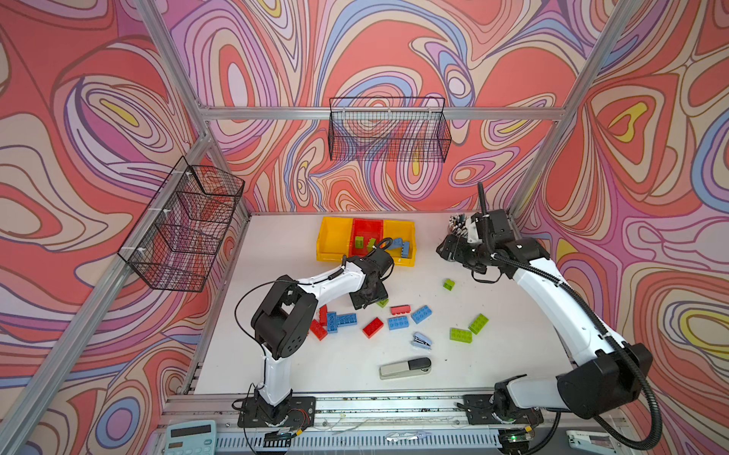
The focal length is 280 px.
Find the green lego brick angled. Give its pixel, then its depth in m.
(480, 322), 0.896 m
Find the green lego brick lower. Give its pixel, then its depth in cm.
(463, 336), 86.8 cm
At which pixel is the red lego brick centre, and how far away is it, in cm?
(375, 325), 89.4 cm
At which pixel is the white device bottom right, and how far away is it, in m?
(584, 441), 0.683 m
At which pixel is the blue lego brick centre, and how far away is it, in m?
(398, 322), 0.899 m
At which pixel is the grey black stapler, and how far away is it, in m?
(421, 365), 0.780 m
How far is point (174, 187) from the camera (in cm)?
77.0
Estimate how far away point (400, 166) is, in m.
1.121
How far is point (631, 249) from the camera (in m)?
0.708
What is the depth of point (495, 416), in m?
0.731
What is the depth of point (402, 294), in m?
0.986
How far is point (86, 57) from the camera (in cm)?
56.5
